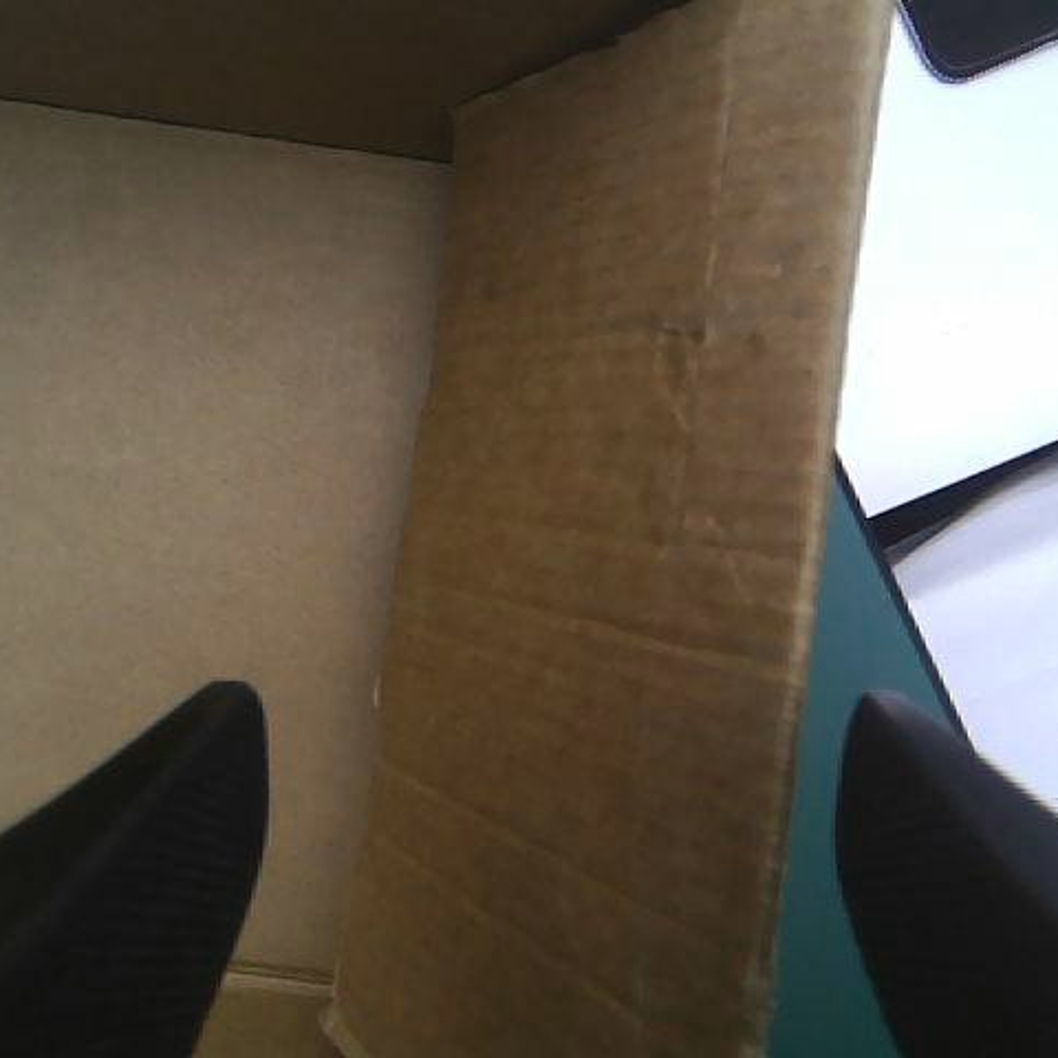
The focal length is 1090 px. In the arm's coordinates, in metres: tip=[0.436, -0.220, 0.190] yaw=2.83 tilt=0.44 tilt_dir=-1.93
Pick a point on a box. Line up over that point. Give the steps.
Box: at (135, 364)
Spot straight below the gripper: (532, 666)
Error right in the image ≈ -0.088 m
Error up in the image ≈ 0.063 m
Image right, in the arm's axes = (cos(yaw), sin(yaw)) = (cos(2.83), sin(2.83)) = (-0.952, 0.307)
Image up, in the arm's axes = (-sin(yaw), cos(yaw)) = (-0.307, -0.952)
Move = error right × image right + error up × image up = -0.088 × (-0.952, 0.307) + 0.063 × (-0.307, -0.952) = (0.064, -0.087) m
New position = tip + move = (0.436, -0.220) + (0.064, -0.087) = (0.500, -0.307) m
Length of the move = √(0.064² + (-0.087)²) = 0.108 m
Lined up to begin with (within 0.02 m)? 0.108 ≥ 0.02, so no
